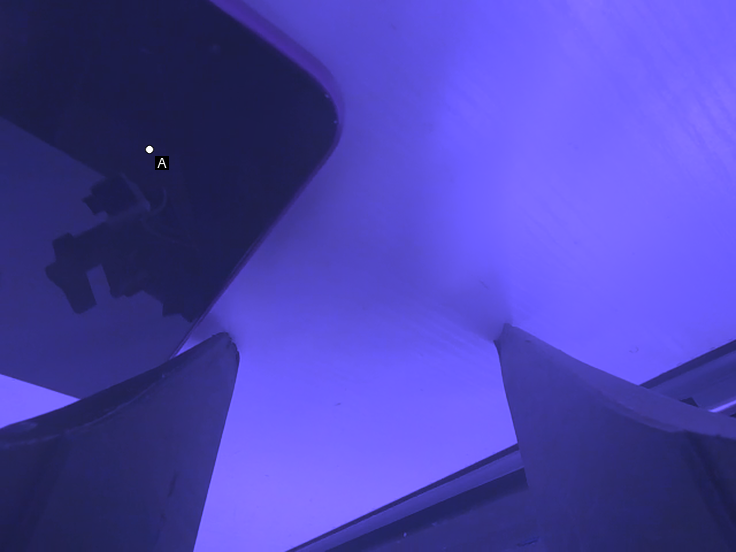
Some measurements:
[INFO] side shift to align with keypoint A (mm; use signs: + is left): 45
